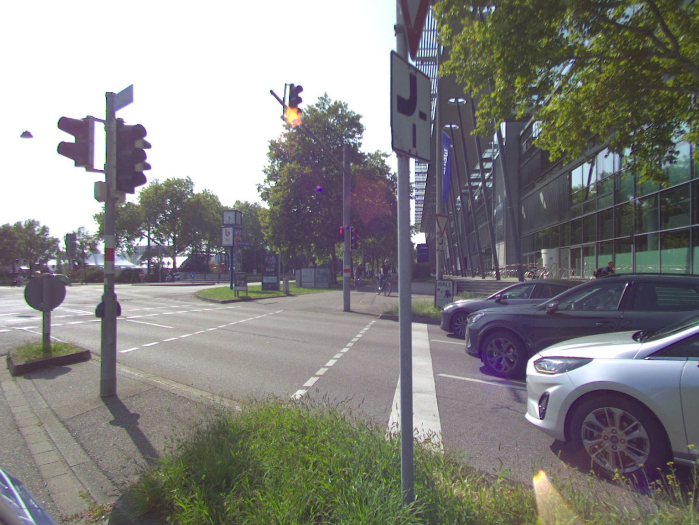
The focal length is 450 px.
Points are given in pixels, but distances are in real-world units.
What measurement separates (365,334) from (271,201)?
3230 centimetres

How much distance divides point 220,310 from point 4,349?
33.8 feet

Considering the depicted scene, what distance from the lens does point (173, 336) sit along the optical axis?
36.3 ft

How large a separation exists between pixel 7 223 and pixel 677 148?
96649 millimetres

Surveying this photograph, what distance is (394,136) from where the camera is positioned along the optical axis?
1.87 meters

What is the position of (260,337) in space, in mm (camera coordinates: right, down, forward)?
(-2175, 1779, 11293)

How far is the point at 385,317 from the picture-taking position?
50.2 feet

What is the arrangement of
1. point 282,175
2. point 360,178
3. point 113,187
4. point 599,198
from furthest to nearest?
1. point 360,178
2. point 282,175
3. point 599,198
4. point 113,187

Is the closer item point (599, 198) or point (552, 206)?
point (599, 198)

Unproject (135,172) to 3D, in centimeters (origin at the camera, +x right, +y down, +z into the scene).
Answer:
(-255, -104, 556)

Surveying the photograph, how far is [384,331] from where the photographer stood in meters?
12.4

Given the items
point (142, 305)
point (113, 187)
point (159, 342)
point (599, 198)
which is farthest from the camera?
point (599, 198)

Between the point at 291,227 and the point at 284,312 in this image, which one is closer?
the point at 284,312

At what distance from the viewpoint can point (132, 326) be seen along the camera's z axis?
13.2m

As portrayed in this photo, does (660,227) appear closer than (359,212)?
Yes

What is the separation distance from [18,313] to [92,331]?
658 cm

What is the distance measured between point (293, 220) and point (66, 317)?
991 inches

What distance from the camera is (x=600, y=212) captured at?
29.1m

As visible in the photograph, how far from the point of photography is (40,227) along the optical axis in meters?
75.6

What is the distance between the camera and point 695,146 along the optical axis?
46.0ft

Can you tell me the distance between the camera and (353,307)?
19.6 m

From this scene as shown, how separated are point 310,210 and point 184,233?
4188 cm

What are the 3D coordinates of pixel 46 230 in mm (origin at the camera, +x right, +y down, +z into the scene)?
(-48315, -4939, 75334)
